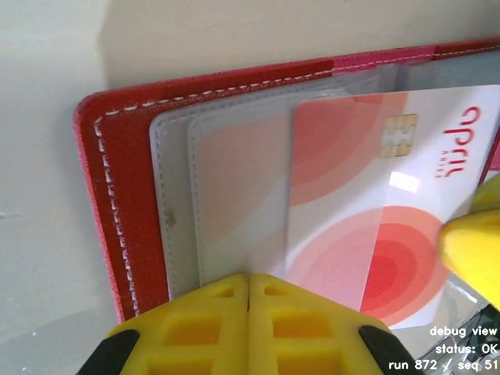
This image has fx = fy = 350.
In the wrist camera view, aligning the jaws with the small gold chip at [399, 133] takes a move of 0.044 m right and 0.035 m up.
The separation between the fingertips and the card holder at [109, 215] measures 0.045 m.
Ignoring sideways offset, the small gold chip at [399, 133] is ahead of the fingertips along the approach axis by 0.026 m.
